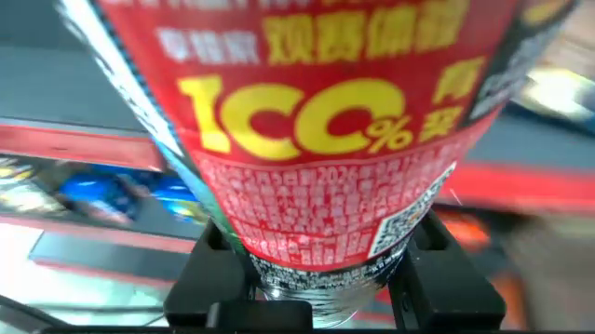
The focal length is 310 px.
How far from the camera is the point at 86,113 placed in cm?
33.7

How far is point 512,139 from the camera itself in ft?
0.952

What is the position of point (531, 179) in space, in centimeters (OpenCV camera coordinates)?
(21.4, 1.1, 28.1)

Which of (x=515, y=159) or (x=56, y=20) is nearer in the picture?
(x=515, y=159)

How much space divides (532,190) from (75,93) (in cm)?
49.8

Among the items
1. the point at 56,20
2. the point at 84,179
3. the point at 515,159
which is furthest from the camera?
the point at 84,179

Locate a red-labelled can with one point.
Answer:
(316, 121)

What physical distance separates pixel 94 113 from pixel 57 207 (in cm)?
47.6

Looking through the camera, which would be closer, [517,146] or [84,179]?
[517,146]

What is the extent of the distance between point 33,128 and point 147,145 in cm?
13.8

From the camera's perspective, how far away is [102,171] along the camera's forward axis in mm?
643

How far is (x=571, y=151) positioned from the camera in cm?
28.0

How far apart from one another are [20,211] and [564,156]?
0.975 meters

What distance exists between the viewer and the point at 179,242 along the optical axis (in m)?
0.659

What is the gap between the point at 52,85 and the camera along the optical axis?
0.364m

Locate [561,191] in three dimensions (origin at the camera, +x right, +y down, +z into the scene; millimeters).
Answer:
(243, 22, 281)

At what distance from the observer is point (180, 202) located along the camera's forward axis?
57.3 centimetres

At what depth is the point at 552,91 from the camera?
253mm
